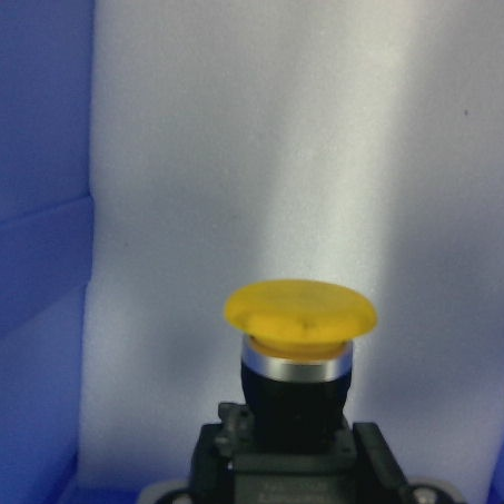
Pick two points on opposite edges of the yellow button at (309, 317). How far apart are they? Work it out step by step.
Real span ≈ 4.4 cm
Edge pixels: (225, 317), (376, 317)
Span in pixels = 376 − 225 = 151 px
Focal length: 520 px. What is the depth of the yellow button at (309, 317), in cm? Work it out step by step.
Depth = focal length × real span / span in pixels = 520 × 4.4 / 151 = 15.2 cm
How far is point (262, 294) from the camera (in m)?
0.15
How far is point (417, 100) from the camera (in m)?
0.19
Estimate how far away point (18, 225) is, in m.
0.15
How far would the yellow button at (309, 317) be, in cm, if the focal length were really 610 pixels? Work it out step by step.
Depth = focal length × real span / span in pixels = 610 × 4.4 / 151 = 17.8 cm
